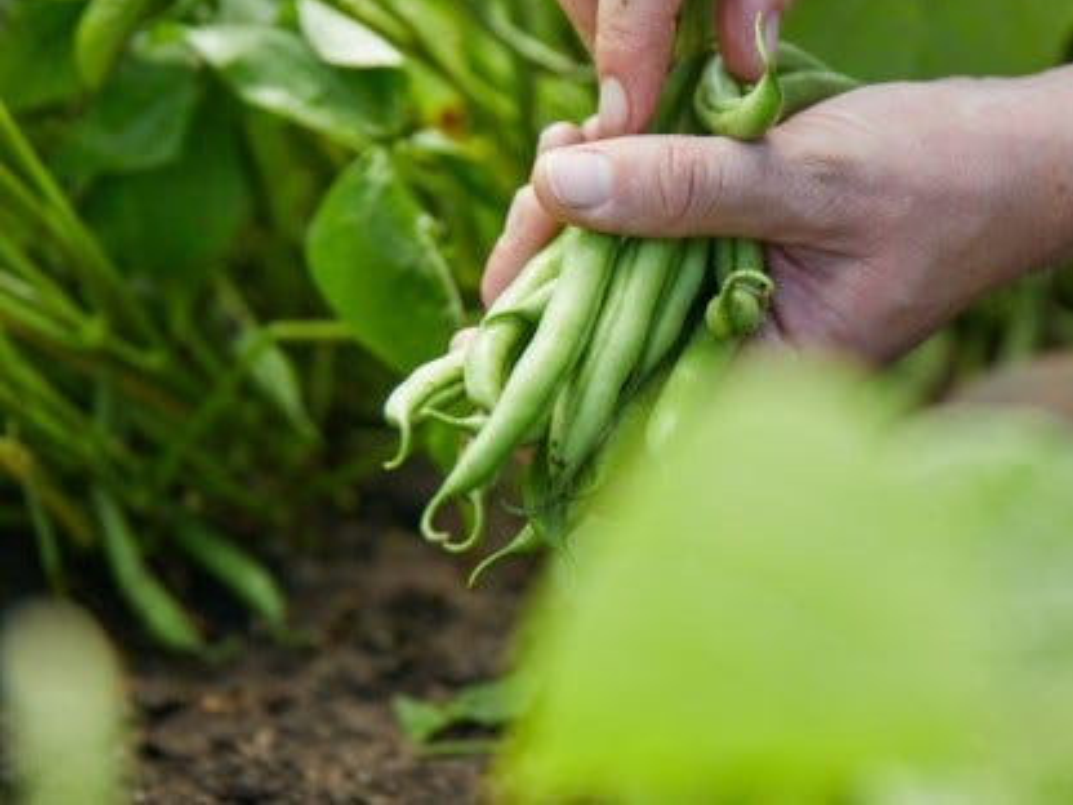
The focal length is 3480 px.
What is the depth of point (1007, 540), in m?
0.55
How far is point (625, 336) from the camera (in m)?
0.90
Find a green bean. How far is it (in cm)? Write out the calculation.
Location: (532, 375)
Endpoints: (437, 543), (610, 236)
Size in pixels = √((610 - 437)² + (543 - 236)²) = 352 px
Physical size ≈ 8.9 cm
Depth = focal length × physical size / size in pixels = 3480 × 8.9 / 352 = 88.0 cm
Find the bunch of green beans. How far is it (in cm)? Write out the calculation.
Location: (597, 334)
Endpoints: (432, 540), (813, 60)
Size in pixels = √((813 - 432)² + (540 - 60)²) = 613 px
Physical size ≈ 16.1 cm
Depth = focal length × physical size / size in pixels = 3480 × 16.1 / 613 = 91.4 cm
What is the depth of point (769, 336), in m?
0.96
